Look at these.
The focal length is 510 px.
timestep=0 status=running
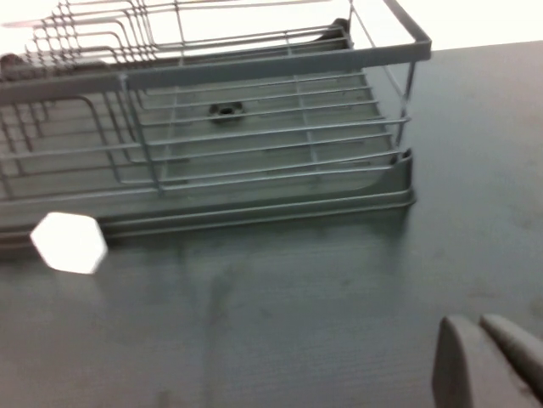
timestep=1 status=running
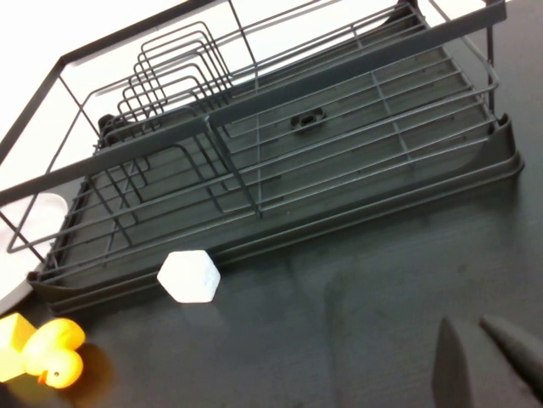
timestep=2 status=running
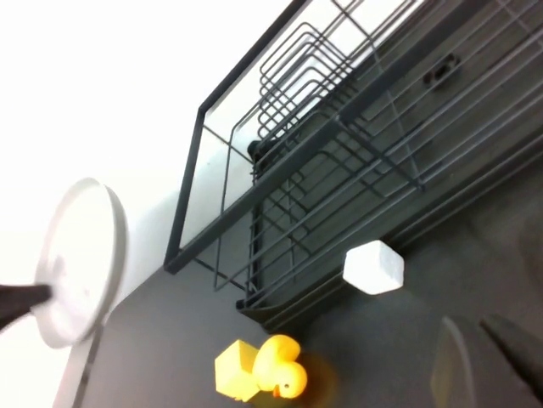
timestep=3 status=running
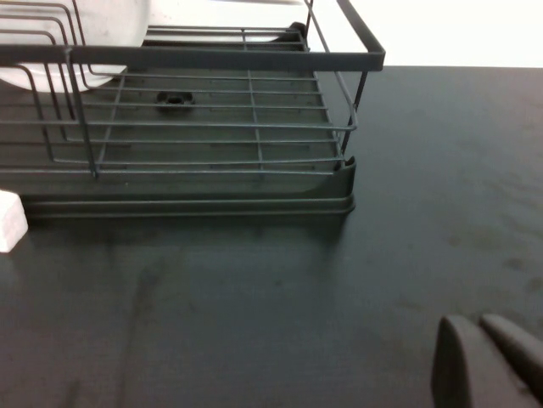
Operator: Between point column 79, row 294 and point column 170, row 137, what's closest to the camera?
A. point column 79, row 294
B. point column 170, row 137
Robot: A
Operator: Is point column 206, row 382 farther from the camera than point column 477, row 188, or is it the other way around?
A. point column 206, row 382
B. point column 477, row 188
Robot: B
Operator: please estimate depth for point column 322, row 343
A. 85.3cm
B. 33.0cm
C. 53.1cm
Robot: B
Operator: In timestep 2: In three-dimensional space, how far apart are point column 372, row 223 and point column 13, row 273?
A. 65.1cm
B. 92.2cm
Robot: A
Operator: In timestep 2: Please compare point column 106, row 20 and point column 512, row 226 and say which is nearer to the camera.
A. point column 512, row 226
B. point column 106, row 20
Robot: A
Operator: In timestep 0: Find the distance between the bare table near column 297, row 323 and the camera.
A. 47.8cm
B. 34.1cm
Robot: B
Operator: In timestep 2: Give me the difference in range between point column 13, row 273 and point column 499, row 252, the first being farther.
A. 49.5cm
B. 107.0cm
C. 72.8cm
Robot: A
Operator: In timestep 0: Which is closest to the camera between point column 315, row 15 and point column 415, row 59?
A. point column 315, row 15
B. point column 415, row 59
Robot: B
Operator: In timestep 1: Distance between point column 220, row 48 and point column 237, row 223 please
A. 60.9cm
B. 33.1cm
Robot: B
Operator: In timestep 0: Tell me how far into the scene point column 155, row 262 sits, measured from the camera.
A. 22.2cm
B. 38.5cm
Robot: B
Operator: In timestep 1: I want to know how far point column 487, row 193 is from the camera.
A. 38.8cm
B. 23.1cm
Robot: A
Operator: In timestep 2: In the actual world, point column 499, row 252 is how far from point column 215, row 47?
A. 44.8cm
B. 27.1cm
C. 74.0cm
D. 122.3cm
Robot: A
